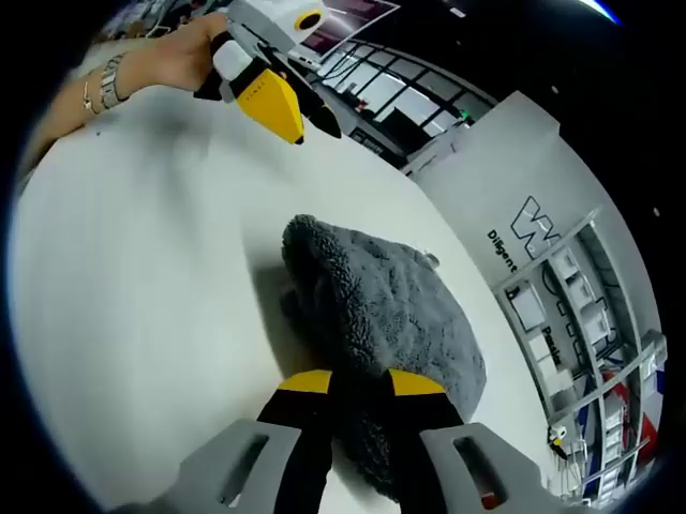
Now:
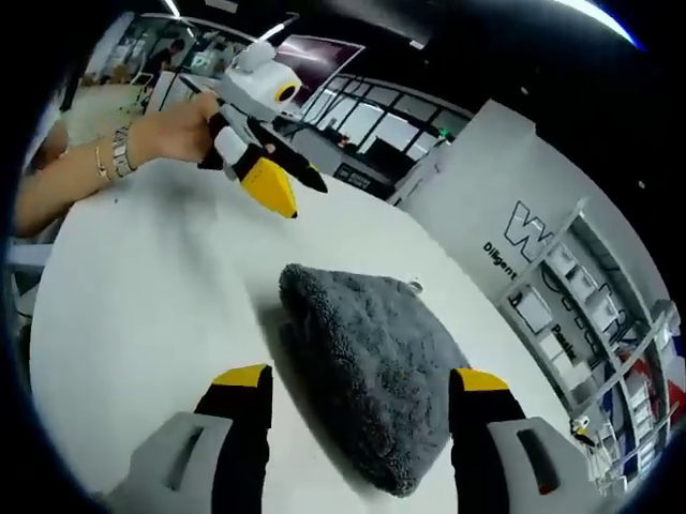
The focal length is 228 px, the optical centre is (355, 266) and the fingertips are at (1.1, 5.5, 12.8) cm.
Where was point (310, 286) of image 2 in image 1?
[326, 245]
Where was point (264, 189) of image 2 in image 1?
[264, 105]
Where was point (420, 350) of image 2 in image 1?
[440, 338]
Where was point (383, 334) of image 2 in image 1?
[403, 318]
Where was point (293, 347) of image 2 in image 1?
[297, 320]
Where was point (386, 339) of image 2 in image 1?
[406, 325]
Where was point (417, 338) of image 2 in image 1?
[438, 324]
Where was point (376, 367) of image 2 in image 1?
[393, 360]
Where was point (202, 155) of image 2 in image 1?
[200, 81]
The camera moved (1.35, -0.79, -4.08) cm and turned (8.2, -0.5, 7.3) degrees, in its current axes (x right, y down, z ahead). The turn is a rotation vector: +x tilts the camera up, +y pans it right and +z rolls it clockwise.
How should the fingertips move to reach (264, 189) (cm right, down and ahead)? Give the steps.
Match in image 1: (264, 105)
Lens distortion: too large to triangulate
Estimated depth ≈ 14.1 cm
Right of the camera ≈ -6.3 cm
Down from the camera ≈ -5.4 cm
From the fingertips = (right, down, depth) − fingertips = (-6.3, -5.4, 14.1) − (1.1, 5.5, 12.8) = (-7.4, -10.9, 1.3) cm
Would the fingertips close on that exact spot? no
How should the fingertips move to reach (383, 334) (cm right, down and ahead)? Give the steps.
Match in image 1: (403, 318)
Lens distortion: small
Without the rotation = (403, 318) rotated by (-8.2, 0.5, -7.3) degrees = (416, 347)
Disparity in x = 416 − 383 = 33 px
Pixels from centre = 416 − 355 = 61 px
Depth = (focal length × move right − pixels from centre × move ahead) ÷ disparity = (228 × 1.35 − 61 × (-4.08)) ÷ 33 = (307.8 − (-248.88)) ÷ 33 = 556.68 ÷ 33 = 16.9 cm
Right of the camera ≈ 2.2 cm
Down from the camera ≈ 5.2 cm
From the fingertips = (right, down, depth) − fingertips = (2.2, 5.2, 16.9) − (1.1, 5.5, 12.8) = (1.1, -0.3, 4.1) cm
Would the fingertips close on that exact spot? no
